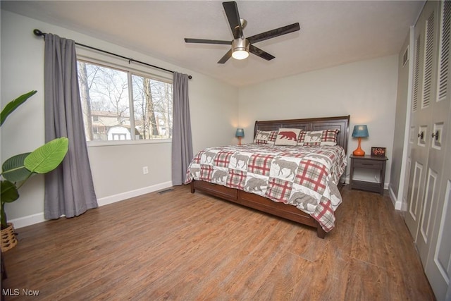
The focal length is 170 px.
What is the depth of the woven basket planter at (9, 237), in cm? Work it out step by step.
Edges: (8, 222), (8, 250)
True size ≈ 25.7 cm
Size in pixels = 250 - 222 = 28 px
Distance from the camera = focal length * true size / size in pixels = 170 * 25.7 / 28 = 156.0 cm
